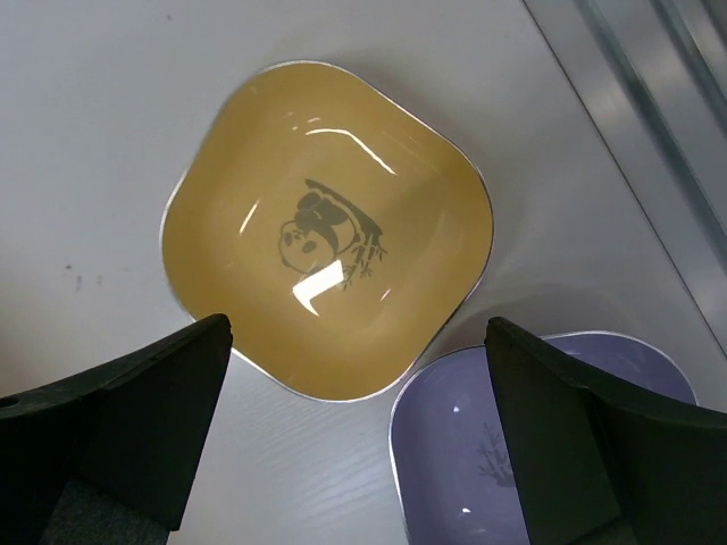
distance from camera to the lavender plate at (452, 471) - 25.4 centimetres.
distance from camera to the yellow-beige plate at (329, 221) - 24.1 centimetres.
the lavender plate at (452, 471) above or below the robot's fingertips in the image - Below.
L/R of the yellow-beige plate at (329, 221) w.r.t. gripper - Left.
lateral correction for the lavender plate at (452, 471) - Right.
